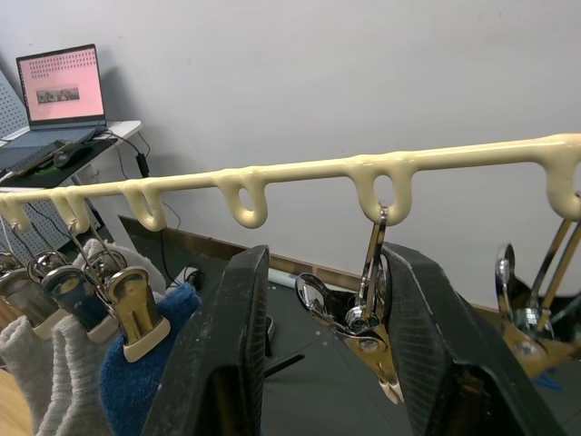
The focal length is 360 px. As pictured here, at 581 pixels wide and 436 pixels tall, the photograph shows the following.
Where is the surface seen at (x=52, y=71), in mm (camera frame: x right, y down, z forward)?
(-687, -418, 1014)

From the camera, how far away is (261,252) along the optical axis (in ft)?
0.302

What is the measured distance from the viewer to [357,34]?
0.697 metres

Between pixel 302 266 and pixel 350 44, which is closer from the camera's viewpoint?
pixel 350 44

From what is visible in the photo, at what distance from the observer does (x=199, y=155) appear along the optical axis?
42.80 inches

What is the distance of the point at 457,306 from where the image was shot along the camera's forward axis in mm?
68

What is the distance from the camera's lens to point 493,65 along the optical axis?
0.622 metres

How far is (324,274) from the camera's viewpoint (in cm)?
113.8

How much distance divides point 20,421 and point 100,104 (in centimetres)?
89.8

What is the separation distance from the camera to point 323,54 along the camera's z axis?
2.461 ft

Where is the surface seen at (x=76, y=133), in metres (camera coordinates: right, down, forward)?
(-0.587, -0.226, 0.968)

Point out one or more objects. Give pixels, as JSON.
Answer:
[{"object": "free clip", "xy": [368, 318]}]

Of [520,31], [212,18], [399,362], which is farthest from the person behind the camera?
[212,18]

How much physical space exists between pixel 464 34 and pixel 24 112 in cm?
146.5

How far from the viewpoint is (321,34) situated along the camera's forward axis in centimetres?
72.6

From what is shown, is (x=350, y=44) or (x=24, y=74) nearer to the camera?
(x=350, y=44)

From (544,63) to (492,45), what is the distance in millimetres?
87

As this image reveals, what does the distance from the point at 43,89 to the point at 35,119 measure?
0.097 meters
